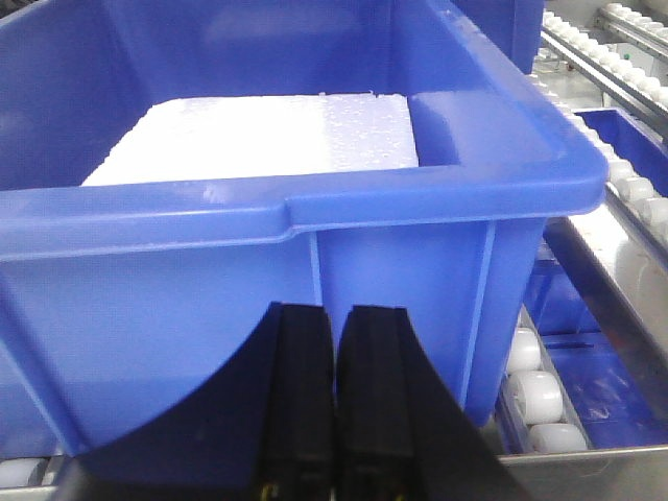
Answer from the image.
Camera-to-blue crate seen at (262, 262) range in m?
~0.196 metres
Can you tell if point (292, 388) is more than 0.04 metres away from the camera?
yes
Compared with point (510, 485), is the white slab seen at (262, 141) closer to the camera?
no
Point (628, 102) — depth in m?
~0.673 metres
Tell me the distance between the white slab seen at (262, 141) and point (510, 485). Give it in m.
~0.373 metres
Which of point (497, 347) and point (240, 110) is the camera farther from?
point (240, 110)
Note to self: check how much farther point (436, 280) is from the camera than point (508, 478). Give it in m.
~0.146 metres
